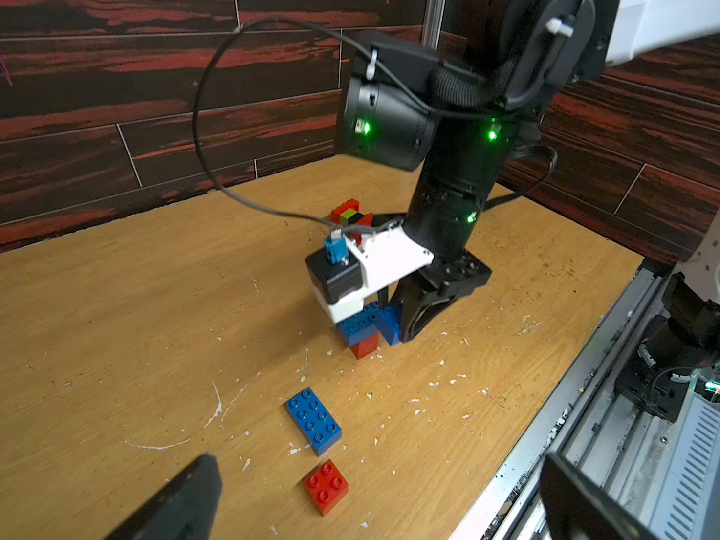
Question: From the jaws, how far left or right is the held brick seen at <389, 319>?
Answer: Roughly 18 millimeters to the right.

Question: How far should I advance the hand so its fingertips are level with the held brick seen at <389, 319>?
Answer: 221 millimeters in the pointing direction.

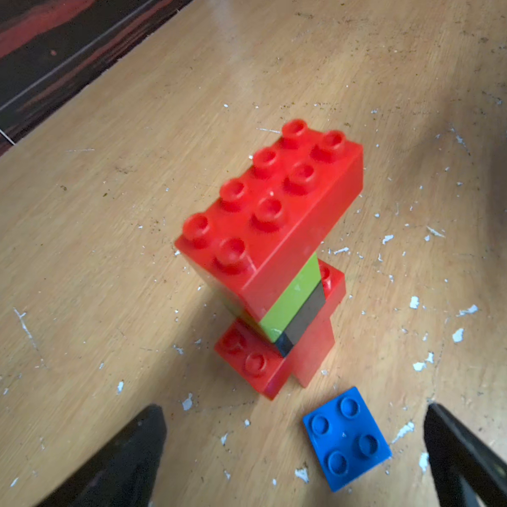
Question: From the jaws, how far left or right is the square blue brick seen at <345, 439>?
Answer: Roughly 28 millimeters to the right.

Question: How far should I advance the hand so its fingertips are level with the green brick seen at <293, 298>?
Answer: 21 millimeters in the pointing direction.

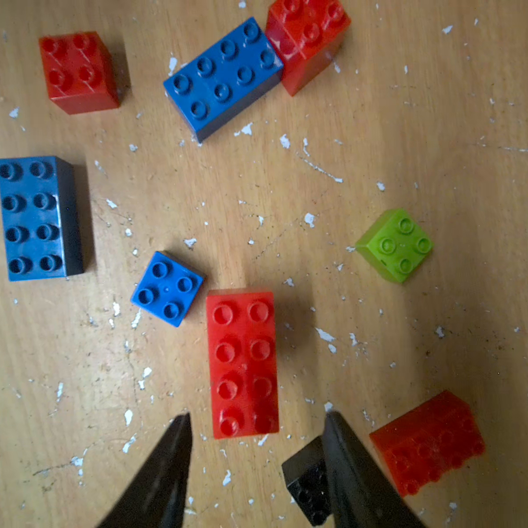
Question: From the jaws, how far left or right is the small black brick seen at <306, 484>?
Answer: Roughly 33 millimeters to the right.

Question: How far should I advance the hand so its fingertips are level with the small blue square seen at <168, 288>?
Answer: 82 millimeters in the pointing direction.

